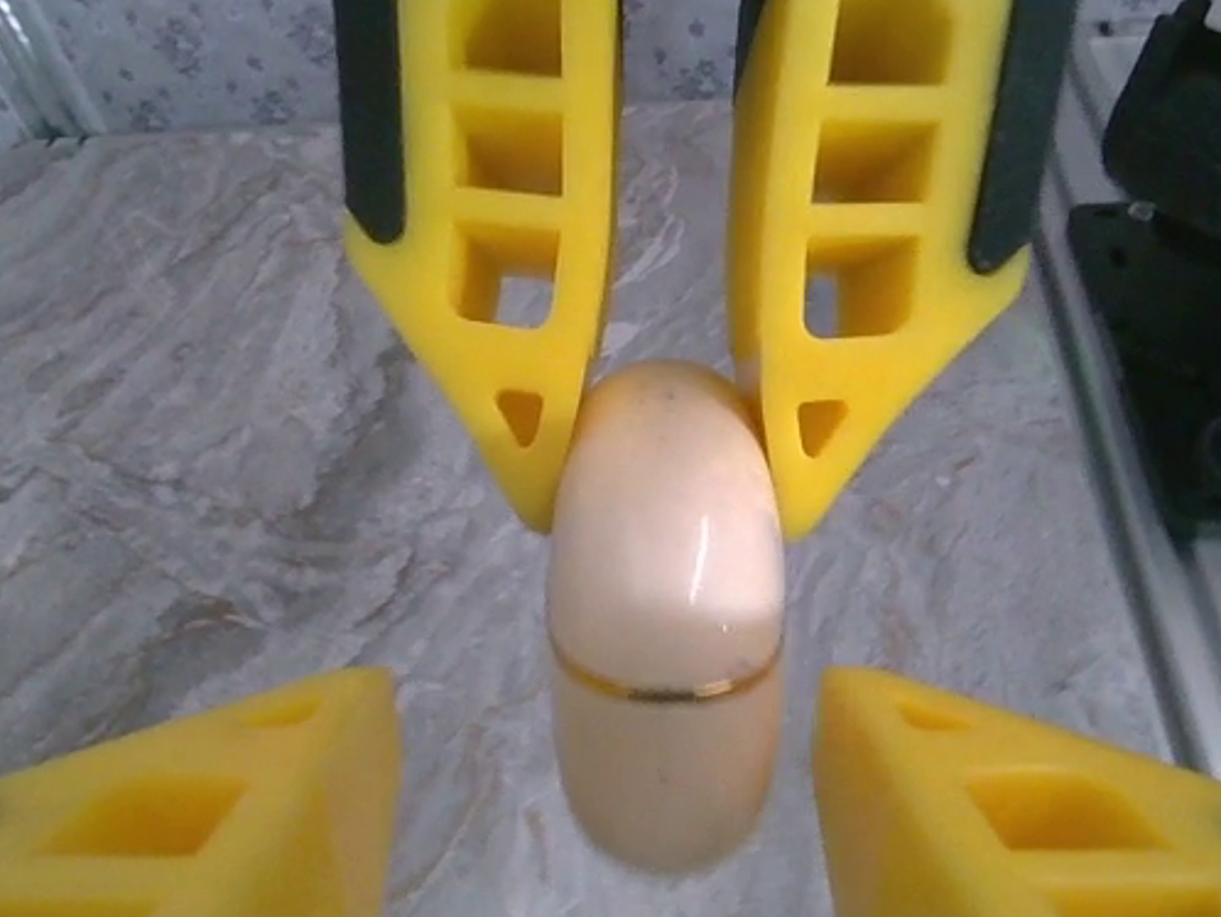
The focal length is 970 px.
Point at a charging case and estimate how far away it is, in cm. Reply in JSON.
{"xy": [665, 619], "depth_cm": 7.9}
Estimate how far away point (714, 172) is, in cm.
56.9
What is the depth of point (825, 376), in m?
0.094
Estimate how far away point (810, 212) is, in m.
0.090
